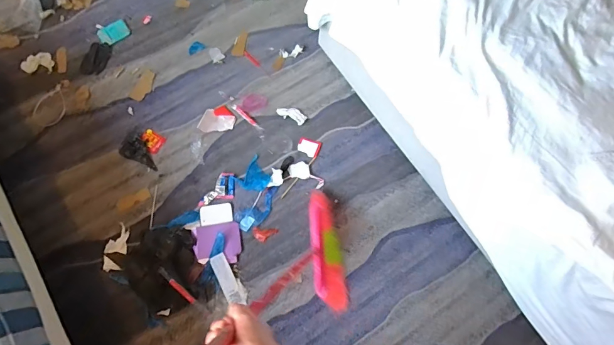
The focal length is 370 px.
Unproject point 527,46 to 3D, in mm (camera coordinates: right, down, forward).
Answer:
(491, -281, 825)

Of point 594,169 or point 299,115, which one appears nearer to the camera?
point 594,169

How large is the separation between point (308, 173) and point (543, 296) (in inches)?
28.93

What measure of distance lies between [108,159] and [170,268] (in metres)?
0.423

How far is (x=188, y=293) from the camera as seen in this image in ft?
3.544

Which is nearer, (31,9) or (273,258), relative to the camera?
(273,258)

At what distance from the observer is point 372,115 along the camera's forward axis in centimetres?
127.4

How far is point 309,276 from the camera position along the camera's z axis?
1122mm

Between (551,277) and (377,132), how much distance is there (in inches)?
25.56

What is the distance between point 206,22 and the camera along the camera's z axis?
1.380m

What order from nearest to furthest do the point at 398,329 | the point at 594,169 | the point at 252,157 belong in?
the point at 594,169 → the point at 398,329 → the point at 252,157

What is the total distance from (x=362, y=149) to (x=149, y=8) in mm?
963

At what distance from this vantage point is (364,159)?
4.121 feet

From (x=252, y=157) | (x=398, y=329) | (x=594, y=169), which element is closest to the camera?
(x=594, y=169)

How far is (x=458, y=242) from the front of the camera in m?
1.186

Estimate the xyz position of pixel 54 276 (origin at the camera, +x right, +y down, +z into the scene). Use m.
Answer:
(-0.721, 0.299, 1.058)

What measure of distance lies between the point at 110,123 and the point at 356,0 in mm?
883

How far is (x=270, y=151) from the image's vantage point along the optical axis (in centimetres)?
122.8

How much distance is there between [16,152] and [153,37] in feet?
1.934

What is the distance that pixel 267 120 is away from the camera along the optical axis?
1.272 m

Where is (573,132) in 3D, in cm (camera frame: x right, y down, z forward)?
(56.6, -8.6, 78.6)

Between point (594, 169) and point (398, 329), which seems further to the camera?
point (398, 329)

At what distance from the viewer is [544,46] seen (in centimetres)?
83.1
